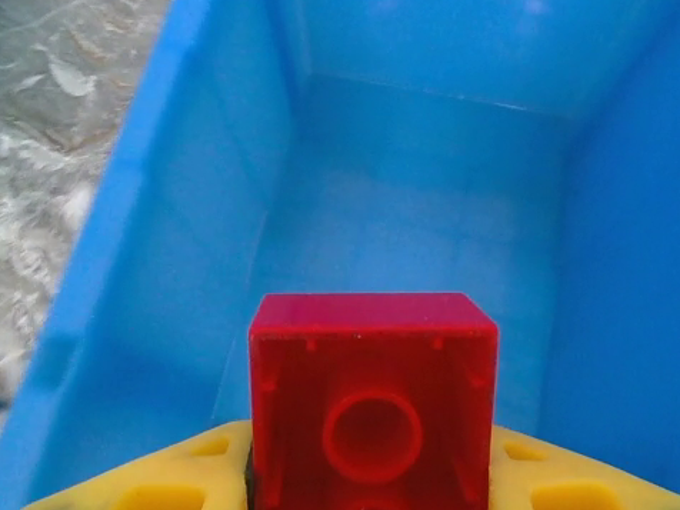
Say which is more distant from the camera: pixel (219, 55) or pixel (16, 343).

pixel (16, 343)

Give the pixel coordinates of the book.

There isn't a book in this view.

